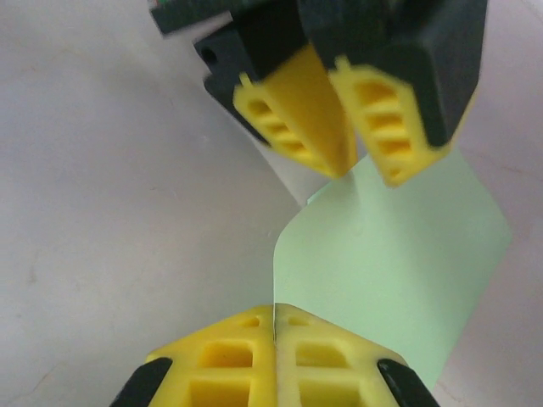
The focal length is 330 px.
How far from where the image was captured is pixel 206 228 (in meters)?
0.142

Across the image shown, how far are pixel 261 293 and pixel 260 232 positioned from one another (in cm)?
2.7

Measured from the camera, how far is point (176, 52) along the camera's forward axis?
17.9 cm

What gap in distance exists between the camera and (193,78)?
17.6cm

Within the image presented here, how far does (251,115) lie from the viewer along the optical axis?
11.8 cm

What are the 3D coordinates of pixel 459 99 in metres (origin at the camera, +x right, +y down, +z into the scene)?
(0.049, -0.027, 0.086)

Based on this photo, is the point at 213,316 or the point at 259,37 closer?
the point at 259,37

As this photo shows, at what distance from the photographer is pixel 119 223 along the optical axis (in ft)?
0.427

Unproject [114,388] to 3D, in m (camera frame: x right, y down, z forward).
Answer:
(-0.050, 0.060, 0.107)

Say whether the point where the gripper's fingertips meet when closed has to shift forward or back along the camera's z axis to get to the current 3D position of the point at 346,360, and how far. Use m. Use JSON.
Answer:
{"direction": "back", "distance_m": 0.027}

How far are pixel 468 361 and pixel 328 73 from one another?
0.157m

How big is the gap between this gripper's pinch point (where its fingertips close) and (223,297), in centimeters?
4.3

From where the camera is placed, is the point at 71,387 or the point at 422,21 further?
the point at 71,387

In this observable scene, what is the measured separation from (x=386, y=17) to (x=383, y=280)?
0.414ft

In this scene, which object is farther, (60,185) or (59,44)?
(59,44)

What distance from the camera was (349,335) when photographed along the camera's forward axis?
0.240 ft

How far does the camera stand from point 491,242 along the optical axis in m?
0.204

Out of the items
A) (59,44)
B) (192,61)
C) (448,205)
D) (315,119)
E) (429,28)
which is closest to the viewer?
(429,28)

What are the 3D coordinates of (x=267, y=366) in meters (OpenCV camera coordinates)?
(0.000, 0.030, 0.061)

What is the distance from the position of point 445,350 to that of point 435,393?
21 millimetres

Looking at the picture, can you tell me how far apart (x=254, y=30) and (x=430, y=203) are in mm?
153

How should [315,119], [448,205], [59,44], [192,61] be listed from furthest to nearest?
[448,205] > [192,61] > [59,44] > [315,119]

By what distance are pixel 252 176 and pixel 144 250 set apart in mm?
61

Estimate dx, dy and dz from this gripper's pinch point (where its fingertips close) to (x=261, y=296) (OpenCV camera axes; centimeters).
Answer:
(-0.5, 0.5, 4.4)

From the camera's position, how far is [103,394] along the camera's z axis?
0.345 ft

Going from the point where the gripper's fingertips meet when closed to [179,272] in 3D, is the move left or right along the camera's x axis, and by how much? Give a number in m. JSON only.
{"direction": "left", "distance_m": 0.037}

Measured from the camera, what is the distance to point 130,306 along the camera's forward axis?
4.68 inches
